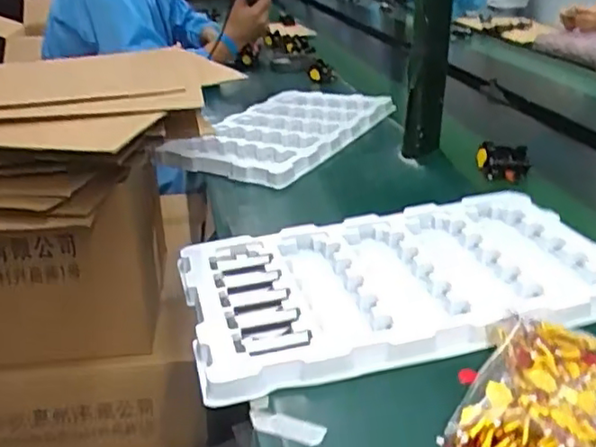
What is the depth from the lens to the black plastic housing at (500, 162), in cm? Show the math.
Edges: (475, 161), (529, 161)
True size across the line of sight ≈ 8.0 cm
Apparent size = 529 − 475 = 54 px
Focal length ≈ 630 px
Depth = focal length × true size / apparent size = 630 × 8.0 / 54 = 93.3 cm
